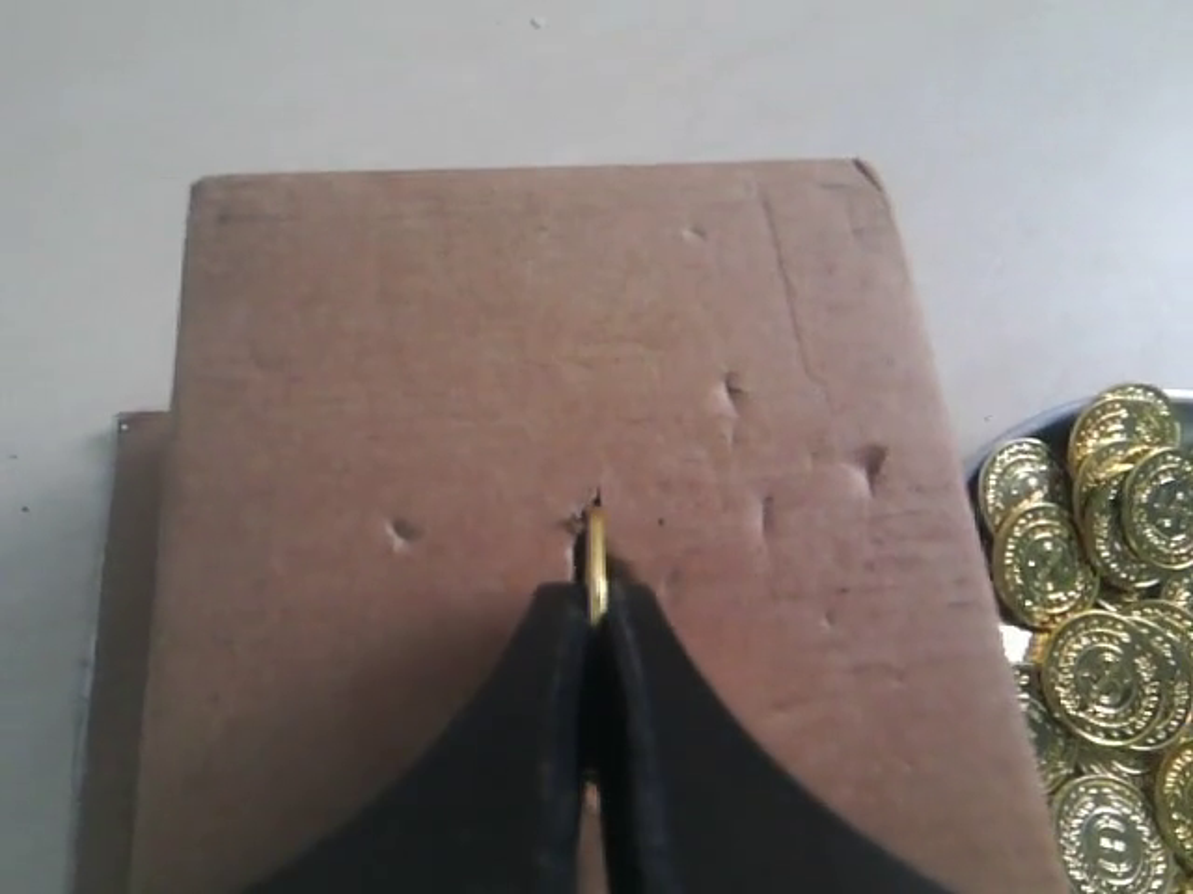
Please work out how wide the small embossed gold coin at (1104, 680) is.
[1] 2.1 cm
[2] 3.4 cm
2
